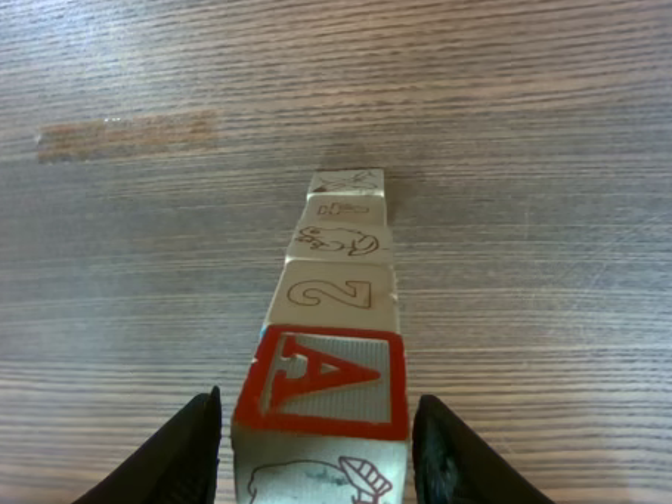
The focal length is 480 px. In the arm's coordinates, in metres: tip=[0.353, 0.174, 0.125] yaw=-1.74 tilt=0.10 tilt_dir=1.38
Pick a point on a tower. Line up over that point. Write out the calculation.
Tower: pixel (340, 290)
Where the gripper would land: (316, 417)
Gap right in the image: about 0.002 m
Gap up in the image: about 0.012 m
Image right, in the arm's axes = (cos(yaw), sin(yaw)) = (cos(-1.74), sin(-1.74)) = (-0.168, -0.986)
Image up, in the arm's axes = (-sin(yaw), cos(yaw)) = (0.986, -0.168)
Move = gap right * image right + gap up * image up = 0.002 * (-0.168, -0.986) + 0.012 * (0.986, -0.168) = (0.011, -0.004) m
Target = tip + move = (0.353, 0.174) + (0.011, -0.004) = (0.364, 0.170) m
Distance to move = sqrt(0.011^2 + (-0.004)^2) = 0.012 m
Lined up to begin with (within 0.02 m)? 0.012 < 0.02, so yes
